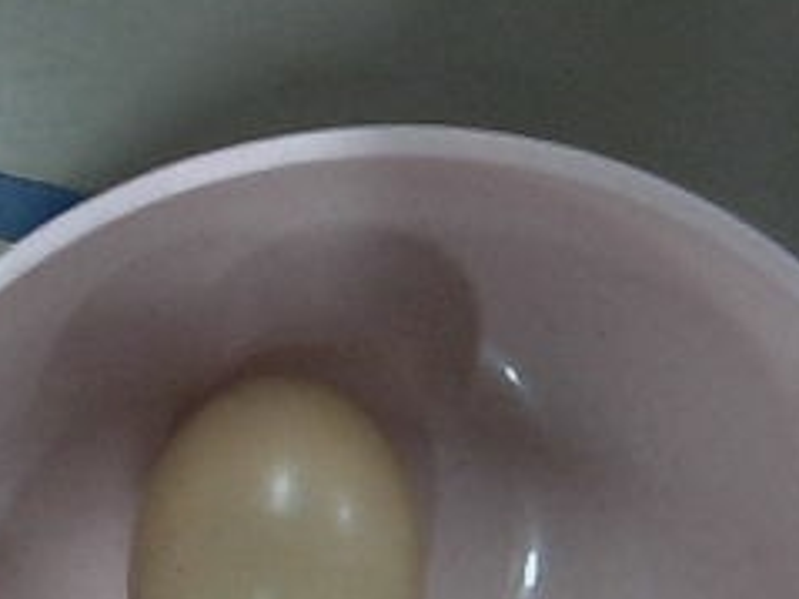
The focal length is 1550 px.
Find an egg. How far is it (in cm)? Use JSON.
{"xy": [275, 570], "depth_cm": 20.1}
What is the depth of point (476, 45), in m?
0.219
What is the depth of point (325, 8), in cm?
21.7
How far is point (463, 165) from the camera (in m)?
0.175
